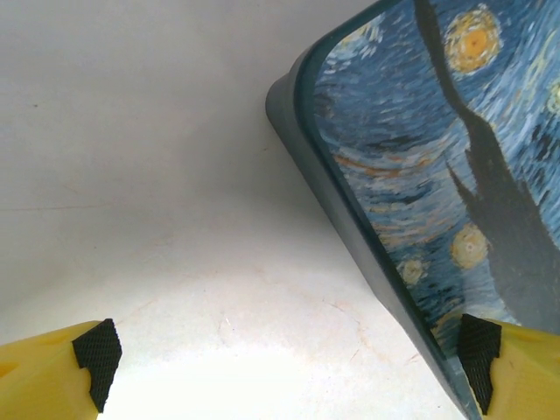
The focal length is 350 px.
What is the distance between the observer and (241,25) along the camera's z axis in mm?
133

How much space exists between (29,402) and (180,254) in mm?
68

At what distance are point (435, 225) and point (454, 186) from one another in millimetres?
11

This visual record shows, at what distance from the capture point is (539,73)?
0.092m

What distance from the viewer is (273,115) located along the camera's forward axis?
0.432 feet

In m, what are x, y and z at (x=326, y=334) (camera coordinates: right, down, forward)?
(0.022, 0.058, 0.160)

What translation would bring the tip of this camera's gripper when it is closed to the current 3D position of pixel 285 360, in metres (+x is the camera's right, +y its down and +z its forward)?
(0.001, 0.032, 0.058)

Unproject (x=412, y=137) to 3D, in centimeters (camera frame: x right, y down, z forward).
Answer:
(3.2, -1.7, 8.4)

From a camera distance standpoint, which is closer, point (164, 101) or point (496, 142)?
point (496, 142)

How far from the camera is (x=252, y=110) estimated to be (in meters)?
0.138

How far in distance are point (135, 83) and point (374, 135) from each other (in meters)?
0.085

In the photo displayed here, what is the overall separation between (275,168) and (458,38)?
7.9 centimetres

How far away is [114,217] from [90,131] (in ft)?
0.096

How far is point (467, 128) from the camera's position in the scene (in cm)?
8.7

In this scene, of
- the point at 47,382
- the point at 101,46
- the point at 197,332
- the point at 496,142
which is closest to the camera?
the point at 47,382

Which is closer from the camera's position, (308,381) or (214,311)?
(214,311)

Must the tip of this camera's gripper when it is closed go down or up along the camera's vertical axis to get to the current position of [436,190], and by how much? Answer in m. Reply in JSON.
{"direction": "up", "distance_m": 0.040}

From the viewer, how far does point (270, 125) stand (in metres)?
0.141

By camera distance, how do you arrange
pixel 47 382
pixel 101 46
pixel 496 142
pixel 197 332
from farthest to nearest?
pixel 197 332 > pixel 101 46 > pixel 496 142 > pixel 47 382

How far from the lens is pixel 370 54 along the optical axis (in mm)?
78

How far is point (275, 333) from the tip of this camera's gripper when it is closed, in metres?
0.058

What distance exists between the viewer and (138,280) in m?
0.122

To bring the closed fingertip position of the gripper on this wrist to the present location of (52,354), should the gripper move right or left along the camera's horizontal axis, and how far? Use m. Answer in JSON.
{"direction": "left", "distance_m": 0.050}

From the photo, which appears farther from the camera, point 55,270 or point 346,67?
point 55,270

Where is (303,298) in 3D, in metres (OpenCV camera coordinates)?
(0.010, 0.040, 0.153)

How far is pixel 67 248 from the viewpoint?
0.112 m
